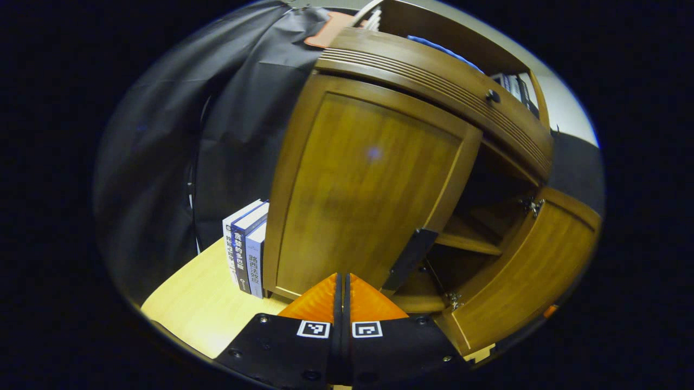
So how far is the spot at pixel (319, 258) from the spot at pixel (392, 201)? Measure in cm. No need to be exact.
Around 17 cm.
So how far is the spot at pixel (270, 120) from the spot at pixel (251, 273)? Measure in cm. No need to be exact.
Around 54 cm.
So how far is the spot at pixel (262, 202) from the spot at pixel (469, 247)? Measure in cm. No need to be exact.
Around 52 cm.
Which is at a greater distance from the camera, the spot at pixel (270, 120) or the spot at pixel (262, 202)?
The spot at pixel (270, 120).
